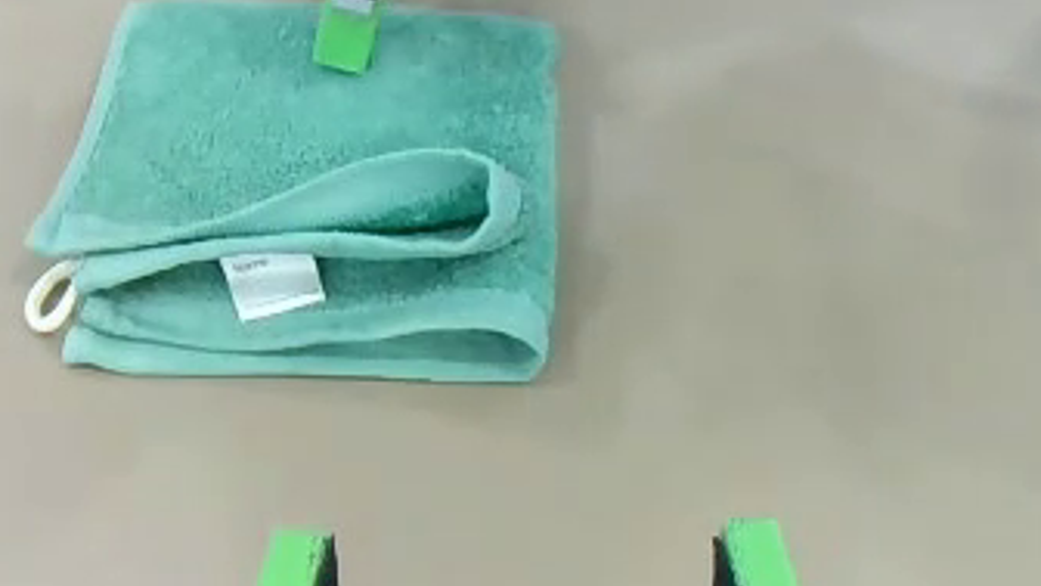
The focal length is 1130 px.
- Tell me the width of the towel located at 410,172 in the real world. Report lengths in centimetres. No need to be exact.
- Just about 19 centimetres.
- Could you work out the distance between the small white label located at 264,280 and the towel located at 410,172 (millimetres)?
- Approximately 66 millimetres.
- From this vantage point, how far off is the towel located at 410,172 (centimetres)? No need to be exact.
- Roughly 39 centimetres.
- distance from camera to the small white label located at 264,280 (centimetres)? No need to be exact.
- The depth is 40 centimetres.
